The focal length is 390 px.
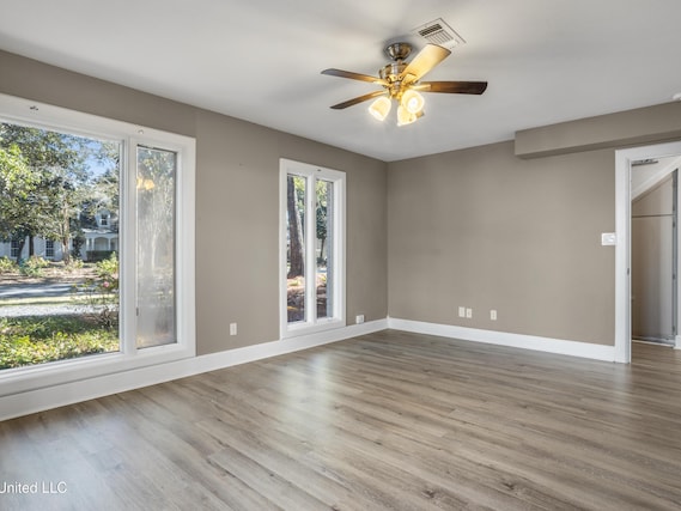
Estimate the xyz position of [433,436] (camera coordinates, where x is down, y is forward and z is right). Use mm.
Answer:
(1173, 2523, 606)

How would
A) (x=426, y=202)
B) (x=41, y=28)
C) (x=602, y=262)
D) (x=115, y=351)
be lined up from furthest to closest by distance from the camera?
(x=426, y=202)
(x=602, y=262)
(x=115, y=351)
(x=41, y=28)

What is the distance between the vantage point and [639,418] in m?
2.78

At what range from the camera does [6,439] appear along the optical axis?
2.49 m

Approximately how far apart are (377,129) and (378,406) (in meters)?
3.06

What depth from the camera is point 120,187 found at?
346 cm

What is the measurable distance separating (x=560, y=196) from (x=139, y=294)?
468 centimetres

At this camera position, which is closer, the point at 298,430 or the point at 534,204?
the point at 298,430

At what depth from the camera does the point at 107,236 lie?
3401 millimetres

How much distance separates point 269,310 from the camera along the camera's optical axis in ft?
14.7

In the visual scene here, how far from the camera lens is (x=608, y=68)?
2.98m

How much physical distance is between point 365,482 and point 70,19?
3.20 meters

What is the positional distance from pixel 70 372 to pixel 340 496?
7.96ft

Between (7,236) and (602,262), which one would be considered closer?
(7,236)

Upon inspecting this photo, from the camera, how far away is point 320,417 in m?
2.83

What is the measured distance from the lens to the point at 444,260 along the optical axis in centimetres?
555

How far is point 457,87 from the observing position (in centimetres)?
251

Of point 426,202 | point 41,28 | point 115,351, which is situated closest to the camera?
point 41,28

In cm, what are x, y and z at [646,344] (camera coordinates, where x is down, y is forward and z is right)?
(116, 507, 403)

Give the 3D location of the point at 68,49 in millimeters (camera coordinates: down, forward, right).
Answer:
(-1449, 2763, -1912)

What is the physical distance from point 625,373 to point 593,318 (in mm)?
729

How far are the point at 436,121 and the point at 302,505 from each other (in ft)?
12.3

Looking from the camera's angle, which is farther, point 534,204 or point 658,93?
point 534,204
